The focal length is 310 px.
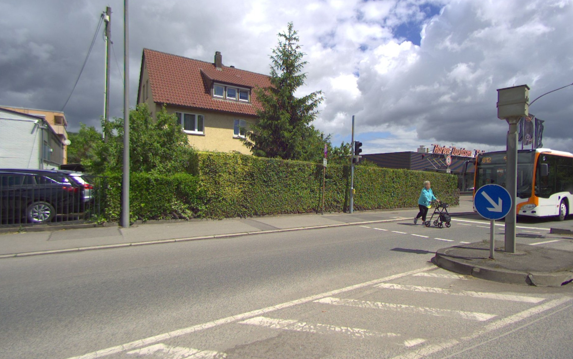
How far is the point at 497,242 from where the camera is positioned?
686 centimetres

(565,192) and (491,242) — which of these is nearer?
(491,242)

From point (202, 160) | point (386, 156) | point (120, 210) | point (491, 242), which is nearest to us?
point (491, 242)

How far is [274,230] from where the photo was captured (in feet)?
30.1

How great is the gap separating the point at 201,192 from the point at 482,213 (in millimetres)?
7908

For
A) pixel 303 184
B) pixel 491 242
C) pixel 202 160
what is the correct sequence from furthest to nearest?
1. pixel 303 184
2. pixel 202 160
3. pixel 491 242

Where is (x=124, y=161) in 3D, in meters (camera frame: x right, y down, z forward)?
(-4.62, -0.48, 8.86)

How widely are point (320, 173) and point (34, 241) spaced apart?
961 cm

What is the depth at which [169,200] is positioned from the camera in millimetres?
9769

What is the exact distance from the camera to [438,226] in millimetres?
10431

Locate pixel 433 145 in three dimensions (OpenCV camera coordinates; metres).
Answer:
(15.29, -3.35, 32.35)

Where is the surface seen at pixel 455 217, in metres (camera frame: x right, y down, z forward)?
(7.04, 1.52, 12.95)

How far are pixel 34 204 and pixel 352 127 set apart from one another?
11606 millimetres

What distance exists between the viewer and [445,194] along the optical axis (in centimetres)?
1909

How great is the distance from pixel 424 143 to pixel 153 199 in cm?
3844

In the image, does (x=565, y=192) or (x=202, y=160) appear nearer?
(x=202, y=160)

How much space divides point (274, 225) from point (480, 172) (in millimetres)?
11164

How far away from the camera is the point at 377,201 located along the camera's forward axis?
50.8ft

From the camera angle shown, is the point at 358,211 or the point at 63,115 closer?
the point at 358,211

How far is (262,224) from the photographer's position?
979cm

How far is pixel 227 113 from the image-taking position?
2446cm

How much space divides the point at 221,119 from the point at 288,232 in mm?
17294

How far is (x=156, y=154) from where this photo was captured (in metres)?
10.4
